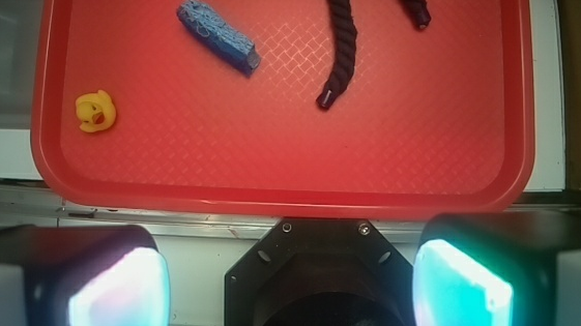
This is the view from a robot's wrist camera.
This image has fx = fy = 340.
How far does the large red-orange plastic tray lie from the point of view of this shot?
278 millimeters
In the real world, how wide is the small bright yellow rubber duck?
29 millimeters
Compute the depth of the blue rectangular sponge in camera coordinates.
261 millimeters
What is the distance between the camera and the small bright yellow rubber duck?
263 millimeters
